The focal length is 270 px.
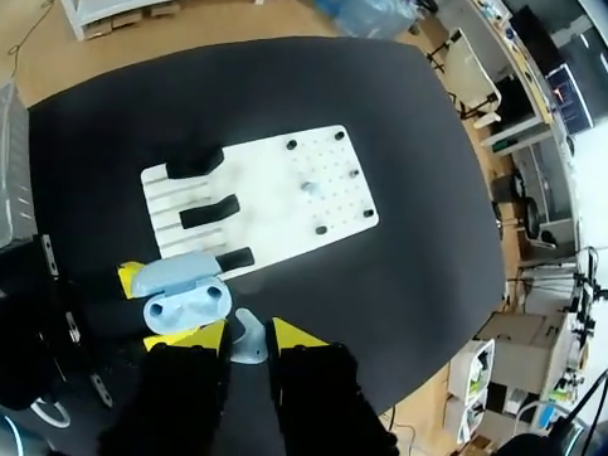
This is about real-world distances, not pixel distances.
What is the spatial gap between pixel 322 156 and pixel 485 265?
45.3 cm

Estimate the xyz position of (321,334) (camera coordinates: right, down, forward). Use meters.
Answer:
(0.028, 0.144, 0.343)

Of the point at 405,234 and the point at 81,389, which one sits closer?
the point at 81,389

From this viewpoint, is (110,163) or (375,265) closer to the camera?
(110,163)

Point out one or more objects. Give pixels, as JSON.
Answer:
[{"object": "small pale grey-blue earbud", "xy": [248, 339]}]

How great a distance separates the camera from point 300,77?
37.7 cm

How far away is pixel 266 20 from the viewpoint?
123.2 centimetres

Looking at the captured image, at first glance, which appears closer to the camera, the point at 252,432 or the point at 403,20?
the point at 252,432

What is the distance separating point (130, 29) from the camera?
93.8 cm

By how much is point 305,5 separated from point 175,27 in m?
0.890

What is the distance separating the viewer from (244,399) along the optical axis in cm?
29.4

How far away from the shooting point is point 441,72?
1.362 m

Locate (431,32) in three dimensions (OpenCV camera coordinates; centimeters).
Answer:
(134.9, -186.7, 185.9)

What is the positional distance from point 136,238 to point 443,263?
0.491m

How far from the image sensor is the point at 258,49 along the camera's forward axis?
1.177 ft

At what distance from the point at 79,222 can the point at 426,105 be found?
64.4 cm

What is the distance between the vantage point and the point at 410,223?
419mm

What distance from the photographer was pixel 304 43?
0.392m
